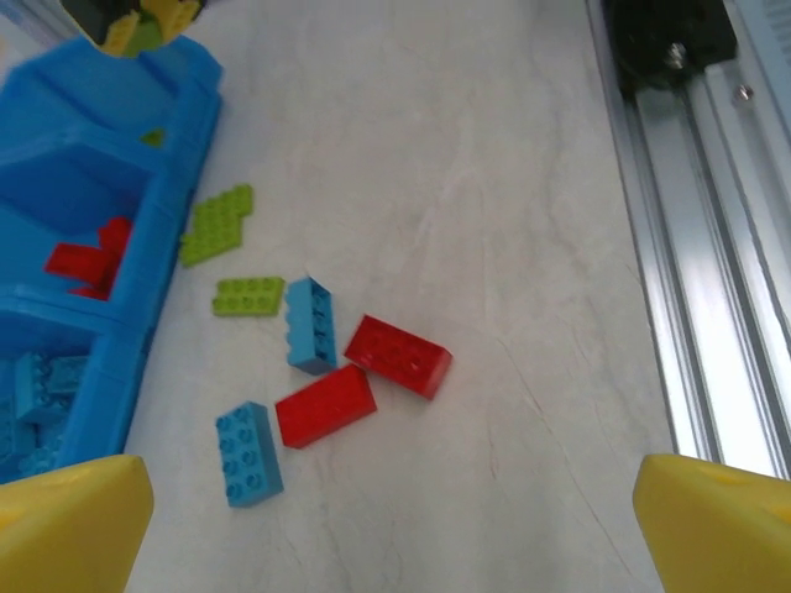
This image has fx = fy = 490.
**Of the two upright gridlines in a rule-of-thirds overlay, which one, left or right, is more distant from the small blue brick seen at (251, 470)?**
right

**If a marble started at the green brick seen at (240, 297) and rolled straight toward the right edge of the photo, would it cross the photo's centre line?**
yes

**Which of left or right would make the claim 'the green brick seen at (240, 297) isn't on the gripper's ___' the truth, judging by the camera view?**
right

